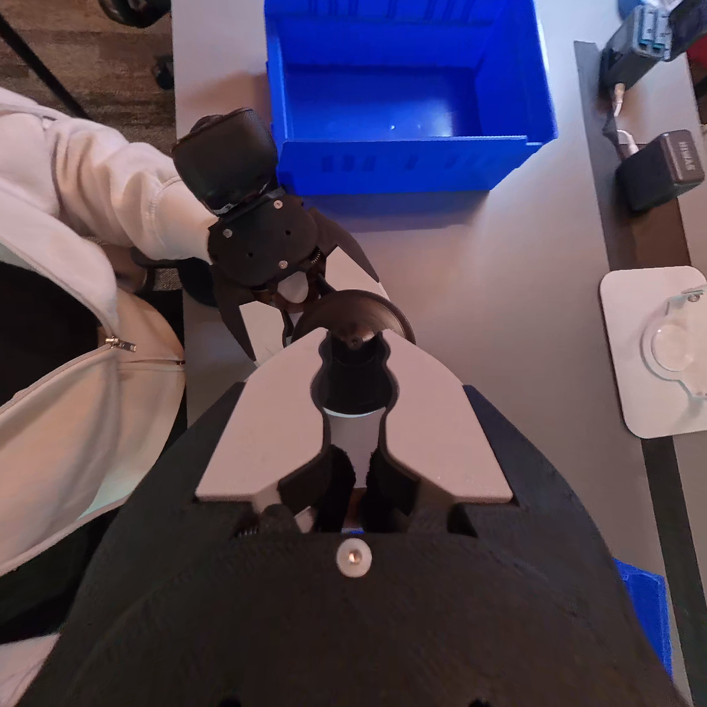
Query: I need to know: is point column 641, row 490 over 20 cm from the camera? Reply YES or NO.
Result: YES
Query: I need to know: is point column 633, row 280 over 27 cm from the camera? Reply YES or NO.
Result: YES
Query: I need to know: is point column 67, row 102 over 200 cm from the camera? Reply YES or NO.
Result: NO
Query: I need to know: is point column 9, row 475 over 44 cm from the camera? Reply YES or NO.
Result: NO
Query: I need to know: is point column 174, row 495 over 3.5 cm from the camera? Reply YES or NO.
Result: YES
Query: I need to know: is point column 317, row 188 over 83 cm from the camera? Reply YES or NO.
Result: NO
